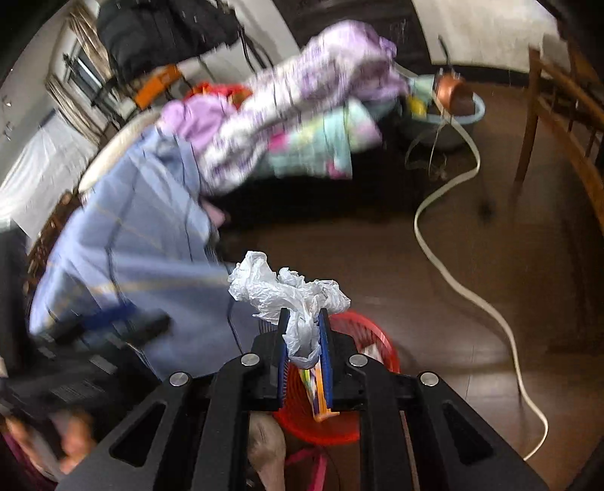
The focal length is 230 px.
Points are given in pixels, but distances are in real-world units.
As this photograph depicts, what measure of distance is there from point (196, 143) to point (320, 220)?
427mm

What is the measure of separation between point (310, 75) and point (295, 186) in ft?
1.653

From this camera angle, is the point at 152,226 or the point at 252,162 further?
the point at 252,162

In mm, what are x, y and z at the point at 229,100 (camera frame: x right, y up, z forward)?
(-278, 591, 696)

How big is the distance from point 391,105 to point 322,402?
51.8 cm

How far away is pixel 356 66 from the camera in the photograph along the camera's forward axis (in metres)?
0.295

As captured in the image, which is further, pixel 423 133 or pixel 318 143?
pixel 423 133

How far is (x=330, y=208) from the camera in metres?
0.704

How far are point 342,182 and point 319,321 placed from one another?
703mm

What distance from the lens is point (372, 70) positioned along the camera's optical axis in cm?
30.6

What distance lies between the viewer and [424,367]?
15.53 inches

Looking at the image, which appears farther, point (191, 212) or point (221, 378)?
point (191, 212)

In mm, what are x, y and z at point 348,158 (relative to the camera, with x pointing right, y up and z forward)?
(90, 196, 422)

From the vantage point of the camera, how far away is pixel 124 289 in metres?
0.197

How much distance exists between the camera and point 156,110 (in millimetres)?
1058

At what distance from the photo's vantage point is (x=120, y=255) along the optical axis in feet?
0.672

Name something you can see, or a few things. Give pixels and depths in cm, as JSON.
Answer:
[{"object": "crumpled white plastic bag", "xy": [287, 291], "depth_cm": 11.9}, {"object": "blue basin", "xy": [446, 125], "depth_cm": 49.6}]

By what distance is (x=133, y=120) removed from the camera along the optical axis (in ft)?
3.240
